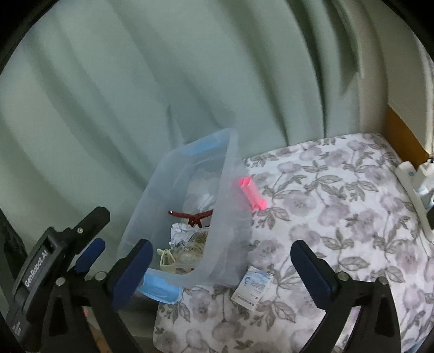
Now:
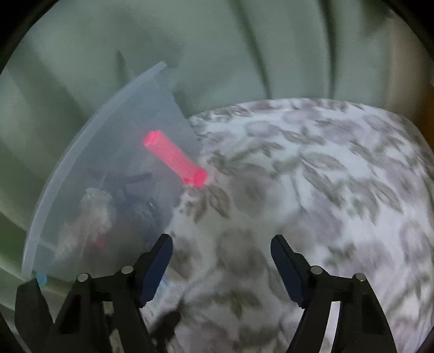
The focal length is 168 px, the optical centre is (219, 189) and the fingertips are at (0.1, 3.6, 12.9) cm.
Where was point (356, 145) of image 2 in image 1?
[345, 164]
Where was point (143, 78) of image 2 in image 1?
[231, 142]
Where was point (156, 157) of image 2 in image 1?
[243, 193]
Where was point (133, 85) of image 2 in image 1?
[228, 149]
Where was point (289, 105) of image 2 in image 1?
[301, 148]
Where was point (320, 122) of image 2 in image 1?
[322, 155]
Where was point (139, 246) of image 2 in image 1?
[239, 255]
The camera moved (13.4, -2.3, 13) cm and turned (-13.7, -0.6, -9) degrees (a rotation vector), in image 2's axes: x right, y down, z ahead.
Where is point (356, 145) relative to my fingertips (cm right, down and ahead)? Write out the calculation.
In image 1: (345, 164)
Lens distortion: too large to triangulate
Estimated depth ≈ 17.0 cm
Right of the camera ≈ 19.2 cm
Down from the camera ≈ -6.3 cm
From the fingertips = (right, down, depth) - fingertips = (19.2, -6.3, 17.0) - (0.1, 3.6, 12.9) = (19.1, -9.9, 4.1) cm
Between the fingers? no
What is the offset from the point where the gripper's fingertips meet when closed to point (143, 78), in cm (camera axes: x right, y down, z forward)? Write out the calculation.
In image 1: (231, 142)
Lens distortion: too large to triangulate
Estimated depth ≈ 14.4 cm
Right of the camera ≈ -8.6 cm
Down from the camera ≈ -12.7 cm
From the fingertips = (right, down, depth) - fingertips = (-8.6, -12.7, 14.4) - (0.1, 3.6, 12.9) = (-8.7, -16.3, 1.5) cm
Between the fingers? no
